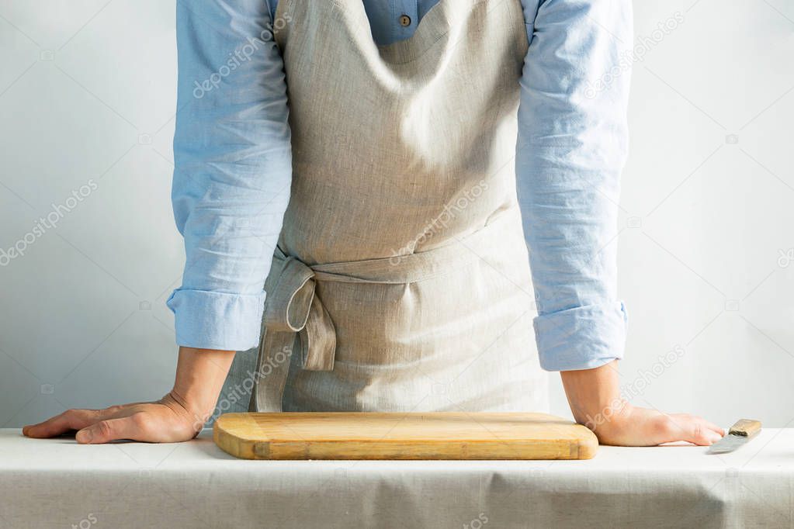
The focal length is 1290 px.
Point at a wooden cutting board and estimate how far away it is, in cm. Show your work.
Pixel: (403, 437)
Opposite edges: (213, 433), (597, 440)
Span in the image = sqrt((597 - 213)**2 + (440 - 433)**2) = 384 px
Real span ~ 39.0 cm
Depth = focal length * real span / span in the image = 1290 * 39.0 / 384 = 131.0 cm
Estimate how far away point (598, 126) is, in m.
1.430
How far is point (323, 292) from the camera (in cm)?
161.8
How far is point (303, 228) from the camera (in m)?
1.592
